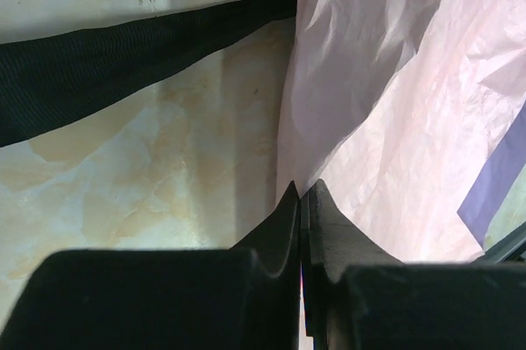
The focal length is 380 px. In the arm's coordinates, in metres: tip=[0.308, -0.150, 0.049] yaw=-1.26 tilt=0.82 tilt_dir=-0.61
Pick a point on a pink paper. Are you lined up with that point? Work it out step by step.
Pink paper: pixel (401, 53)
Spot straight below the gripper: (258, 158)
Error right in the image ~ 0.042 m
Error up in the image ~ 0.049 m
Image right, in the arm's axes = (cos(yaw), sin(yaw)) = (cos(-1.26), sin(-1.26)) = (0.306, -0.952)
Image up, in the arm's axes = (-sin(yaw), cos(yaw)) = (0.952, 0.306)
Move = error right * image right + error up * image up = 0.042 * (0.306, -0.952) + 0.049 * (0.952, 0.306) = (0.060, -0.025) m
New position = tip + move = (0.308, -0.150) + (0.060, -0.025) = (0.368, -0.175) m
Distance to move = sqrt(0.060**2 + (-0.025)**2) = 0.065 m
Lined up (within 0.02 m)? 0.065 >= 0.02, so no
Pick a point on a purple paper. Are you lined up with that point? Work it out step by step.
Purple paper: pixel (478, 200)
Spot straight below the gripper: (258, 158)
Error right in the image ~ 0.245 m
Error up in the image ~ -0.122 m
Image right, in the arm's axes = (cos(yaw), sin(yaw)) = (cos(-1.26), sin(-1.26)) = (0.306, -0.952)
Image up, in the arm's axes = (-sin(yaw), cos(yaw)) = (0.952, 0.306)
Move = error right * image right + error up * image up = 0.245 * (0.306, -0.952) + (-0.122) * (0.952, 0.306) = (-0.041, -0.271) m
New position = tip + move = (0.308, -0.150) + (-0.041, -0.271) = (0.267, -0.421) m
Distance to move = sqrt((-0.041)**2 + (-0.271)**2) = 0.274 m
Lined up (within 0.02 m)? 0.274 >= 0.02, so no
